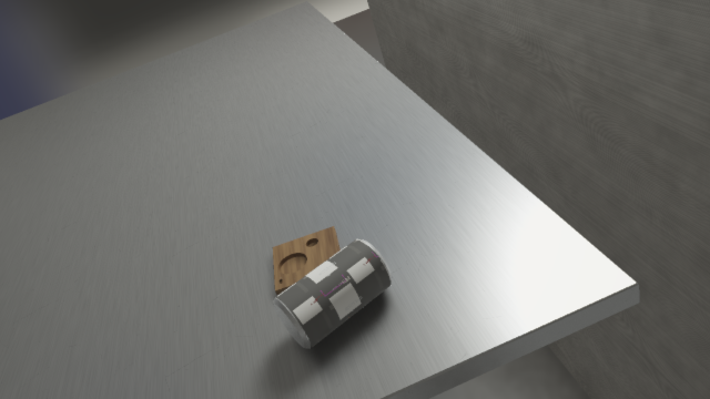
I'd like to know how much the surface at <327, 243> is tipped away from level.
Around 0°.
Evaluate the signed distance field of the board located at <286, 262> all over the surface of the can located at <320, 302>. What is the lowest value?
Around 0.022 m.
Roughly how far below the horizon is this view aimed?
Around 33°.
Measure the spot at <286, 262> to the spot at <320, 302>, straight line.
Around 0.170 m.
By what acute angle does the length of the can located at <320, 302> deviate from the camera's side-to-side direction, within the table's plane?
Around 37°.
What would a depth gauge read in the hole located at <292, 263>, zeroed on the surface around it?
Around 0.007 m.
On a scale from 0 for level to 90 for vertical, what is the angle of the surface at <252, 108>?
Around 0°.
